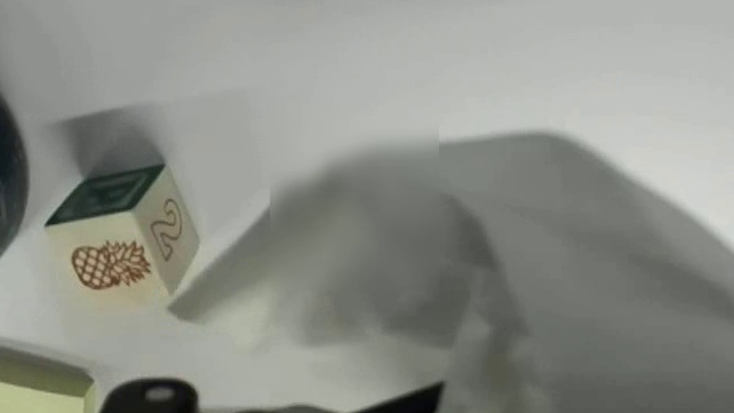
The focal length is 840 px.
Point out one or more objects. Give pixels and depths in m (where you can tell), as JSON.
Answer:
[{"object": "white napkin", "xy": [598, 300]}, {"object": "letter block", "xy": [118, 240], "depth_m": 0.237}]

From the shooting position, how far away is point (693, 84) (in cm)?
22.6

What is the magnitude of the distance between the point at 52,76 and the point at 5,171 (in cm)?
3.2

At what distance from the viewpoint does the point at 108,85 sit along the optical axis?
24.6 centimetres

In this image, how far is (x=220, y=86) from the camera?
242 millimetres

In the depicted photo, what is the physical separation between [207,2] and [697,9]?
0.127m

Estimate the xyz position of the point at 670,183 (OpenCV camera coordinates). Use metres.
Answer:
(0.085, -0.006, 0.240)

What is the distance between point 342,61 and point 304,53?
11mm

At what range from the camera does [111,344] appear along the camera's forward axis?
0.979ft

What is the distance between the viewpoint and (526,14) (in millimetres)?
222

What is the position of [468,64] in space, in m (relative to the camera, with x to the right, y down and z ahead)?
(0.027, -0.038, 0.230)

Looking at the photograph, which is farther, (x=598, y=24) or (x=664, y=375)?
(x=598, y=24)

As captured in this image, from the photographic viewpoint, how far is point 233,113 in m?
0.246

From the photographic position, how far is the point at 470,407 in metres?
0.127

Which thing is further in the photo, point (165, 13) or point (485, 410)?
point (165, 13)

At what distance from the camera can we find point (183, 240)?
0.849ft

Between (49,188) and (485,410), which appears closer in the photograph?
(485,410)

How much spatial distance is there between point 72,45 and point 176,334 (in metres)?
0.107
